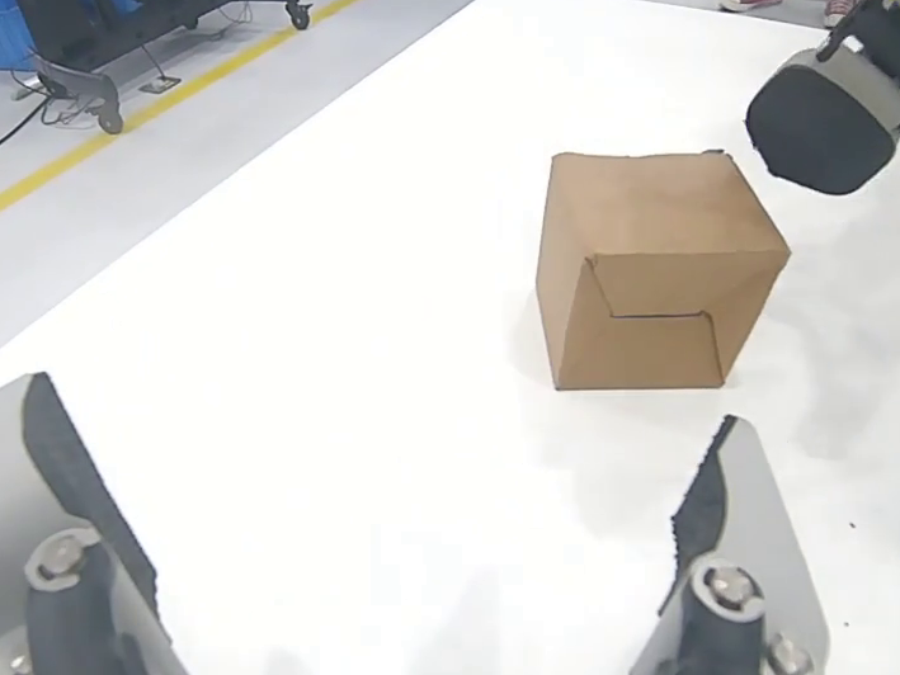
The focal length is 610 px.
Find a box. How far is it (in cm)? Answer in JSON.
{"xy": [659, 258], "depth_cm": 23.8}
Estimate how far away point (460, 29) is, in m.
0.615
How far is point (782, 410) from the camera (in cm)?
28.2
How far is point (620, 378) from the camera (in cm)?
29.0
